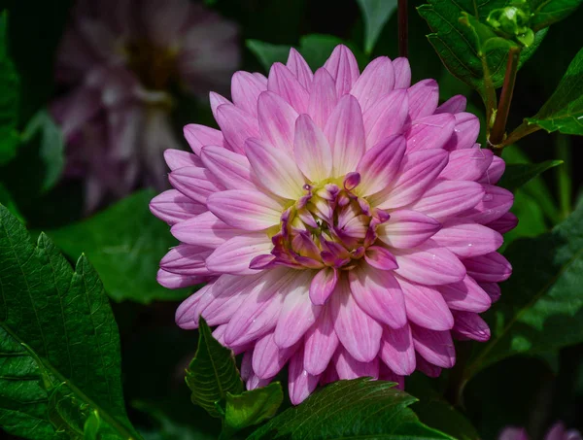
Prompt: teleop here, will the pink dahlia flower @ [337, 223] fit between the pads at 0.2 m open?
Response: Yes

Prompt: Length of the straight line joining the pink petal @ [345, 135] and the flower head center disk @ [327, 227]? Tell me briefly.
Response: 0.032 m

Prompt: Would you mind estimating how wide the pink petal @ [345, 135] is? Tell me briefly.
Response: 0.011 m or so.

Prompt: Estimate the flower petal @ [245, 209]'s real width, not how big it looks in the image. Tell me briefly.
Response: The flower petal @ [245, 209]: about 0.011 m.

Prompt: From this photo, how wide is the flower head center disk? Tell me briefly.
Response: Just about 0.031 m.

